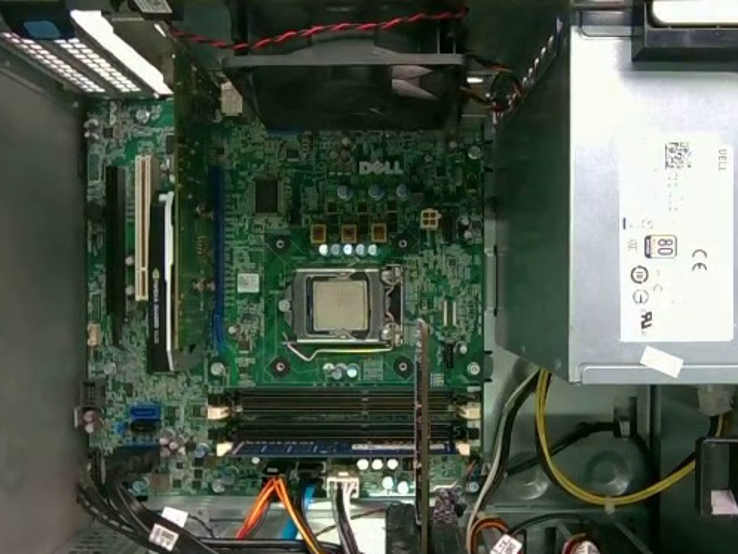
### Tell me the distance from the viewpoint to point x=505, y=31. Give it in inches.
Depth: 9.4in.

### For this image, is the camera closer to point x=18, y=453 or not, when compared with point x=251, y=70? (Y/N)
N

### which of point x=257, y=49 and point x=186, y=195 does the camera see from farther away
That would be point x=186, y=195.

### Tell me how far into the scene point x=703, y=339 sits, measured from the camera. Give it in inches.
Around 8.4in.

